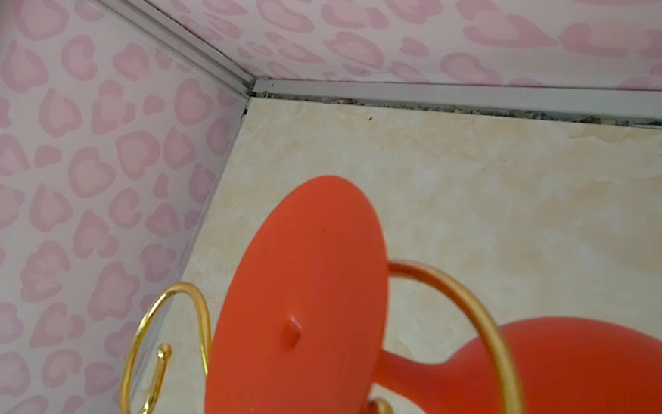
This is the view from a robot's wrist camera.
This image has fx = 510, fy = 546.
### Order point [182, 398] and point [337, 12] by distance to the camera: which is closest?
point [337, 12]

### What is the range offset of point [260, 46] behind point [498, 139], in millimetres? Roughly is fine.
178

### which one is more distant point [168, 148] or point [598, 189]
point [168, 148]

### How far away does point [458, 144] sit from the point where this was shot, in millimetres? Roughly is fine.
530

### how far between point [168, 148] and point [458, 144]
(Unit: millimetres) Roughly is fine.
456

